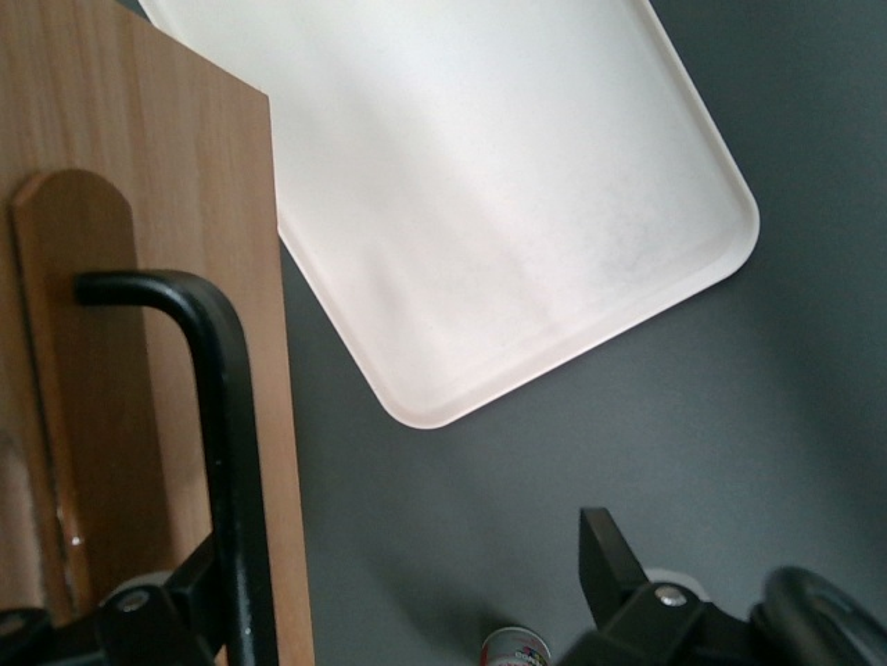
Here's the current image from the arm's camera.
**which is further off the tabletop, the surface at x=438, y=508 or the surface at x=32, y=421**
the surface at x=32, y=421

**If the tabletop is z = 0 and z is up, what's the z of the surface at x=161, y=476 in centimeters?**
24.1 cm

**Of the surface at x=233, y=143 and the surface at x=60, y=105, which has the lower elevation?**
the surface at x=233, y=143

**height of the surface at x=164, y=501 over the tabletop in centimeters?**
24.1 cm

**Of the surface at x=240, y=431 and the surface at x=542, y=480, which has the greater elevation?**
the surface at x=240, y=431

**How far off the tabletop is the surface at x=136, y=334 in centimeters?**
24.2 cm

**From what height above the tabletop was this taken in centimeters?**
35.6 cm

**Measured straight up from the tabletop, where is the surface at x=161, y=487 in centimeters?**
24.1 cm

